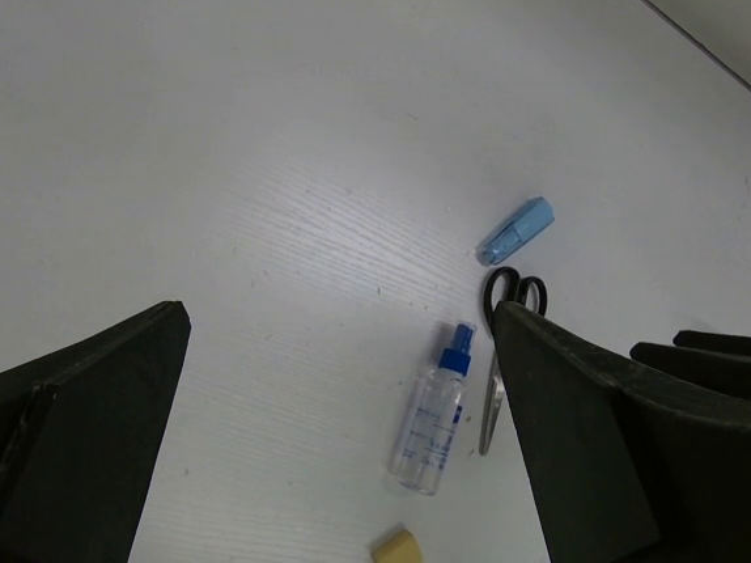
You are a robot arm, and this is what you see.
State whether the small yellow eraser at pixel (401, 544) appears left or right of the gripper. Going by the photo, right.
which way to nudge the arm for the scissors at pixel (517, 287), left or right For the scissors at pixel (517, 287), it's right.
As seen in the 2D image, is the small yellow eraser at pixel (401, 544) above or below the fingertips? The small yellow eraser at pixel (401, 544) appears below the fingertips in the 2D image.
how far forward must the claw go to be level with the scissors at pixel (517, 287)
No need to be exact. Roughly 18 centimetres ahead of the tips.
